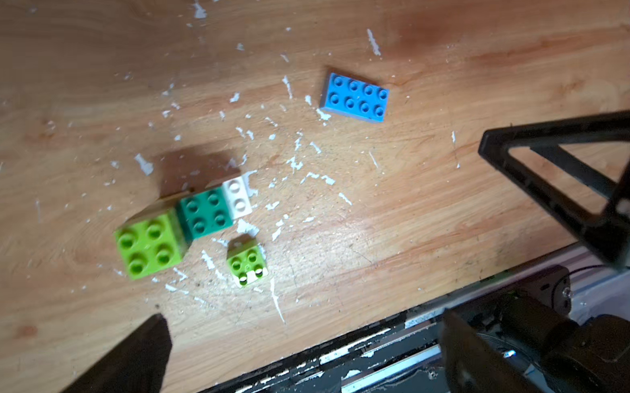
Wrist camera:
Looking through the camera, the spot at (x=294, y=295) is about 30 cm away.
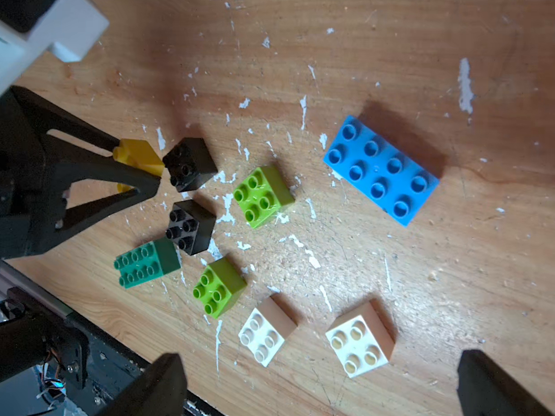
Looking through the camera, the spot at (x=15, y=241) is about 18 cm away.
